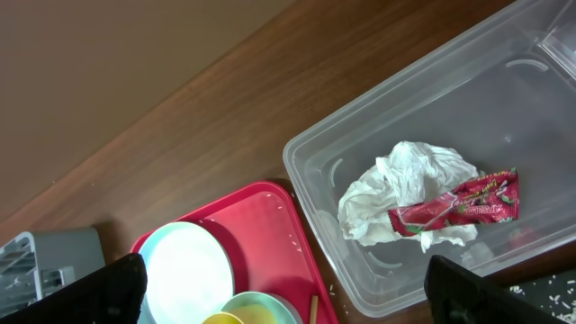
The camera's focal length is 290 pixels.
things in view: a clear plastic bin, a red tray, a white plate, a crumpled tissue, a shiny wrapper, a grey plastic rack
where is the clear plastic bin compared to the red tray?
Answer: the clear plastic bin is right next to the red tray, on its right side.
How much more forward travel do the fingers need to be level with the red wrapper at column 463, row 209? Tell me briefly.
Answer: 17.6 cm along the approach axis.
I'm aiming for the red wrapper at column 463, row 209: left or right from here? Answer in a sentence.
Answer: The answer is right.
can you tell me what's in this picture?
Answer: a wooden surface with a clear plastic bin holding a crumpled white tissue and a red wrapper, beside a red tray with a white plate and some cups or bowls, plus a grey slotted container off to the left and dark gripper fingers at the bottom.
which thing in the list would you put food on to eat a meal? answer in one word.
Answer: plate
